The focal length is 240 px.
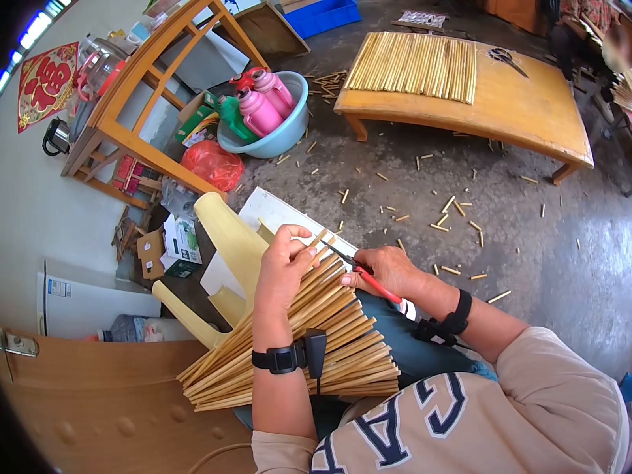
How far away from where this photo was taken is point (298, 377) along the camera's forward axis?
287 mm

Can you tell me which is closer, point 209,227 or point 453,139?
point 209,227

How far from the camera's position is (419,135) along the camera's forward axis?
874 millimetres

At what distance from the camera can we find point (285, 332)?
0.970 feet

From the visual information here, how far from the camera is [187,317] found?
0.444 m

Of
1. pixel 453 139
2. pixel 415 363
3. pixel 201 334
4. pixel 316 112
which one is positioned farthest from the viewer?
pixel 316 112

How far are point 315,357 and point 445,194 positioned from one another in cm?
74.0

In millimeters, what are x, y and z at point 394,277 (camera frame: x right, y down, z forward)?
(107, 55, 317)

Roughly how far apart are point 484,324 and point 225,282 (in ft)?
2.381

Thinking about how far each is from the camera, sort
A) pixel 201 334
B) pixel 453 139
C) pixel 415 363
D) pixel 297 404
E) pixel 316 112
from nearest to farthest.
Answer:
pixel 297 404, pixel 415 363, pixel 201 334, pixel 453 139, pixel 316 112

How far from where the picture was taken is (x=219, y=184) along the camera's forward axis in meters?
1.080

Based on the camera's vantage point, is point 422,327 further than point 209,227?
No

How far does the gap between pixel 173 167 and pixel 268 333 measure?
2.748 feet

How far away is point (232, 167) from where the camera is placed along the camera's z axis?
3.484ft

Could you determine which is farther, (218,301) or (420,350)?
(218,301)

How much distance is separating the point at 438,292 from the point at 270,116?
0.898 metres

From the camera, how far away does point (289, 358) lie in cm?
28.0

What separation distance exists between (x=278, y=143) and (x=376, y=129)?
0.424 m

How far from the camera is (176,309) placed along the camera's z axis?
0.456 m

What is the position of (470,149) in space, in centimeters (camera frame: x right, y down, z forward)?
(60.7, -34.9, 77.5)

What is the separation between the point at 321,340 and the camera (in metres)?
0.306

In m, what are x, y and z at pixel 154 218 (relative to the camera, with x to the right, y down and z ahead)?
(-1.129, -0.119, 1.410)

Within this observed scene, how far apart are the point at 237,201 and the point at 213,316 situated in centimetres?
55.6
